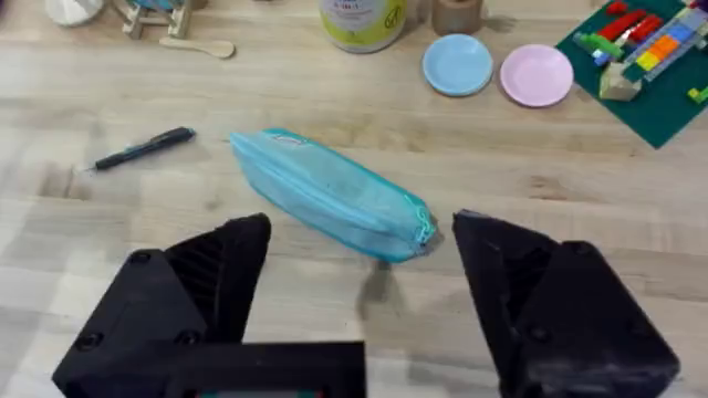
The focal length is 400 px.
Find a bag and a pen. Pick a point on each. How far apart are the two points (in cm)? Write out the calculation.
Bag: pixel (331, 194), depth ≈ 37.3 cm
Pen: pixel (145, 149), depth ≈ 51.0 cm
Difference across the image ≈ 25.0 cm
Depth difference = 51.0 − 37.3 = 13.7 cm
Total distance = √(difference across the image² + depth difference²) = √(25.0² + 13.7²) = 28.5 cm
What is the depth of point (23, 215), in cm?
51.5
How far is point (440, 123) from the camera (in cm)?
47.5
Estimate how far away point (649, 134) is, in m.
0.439
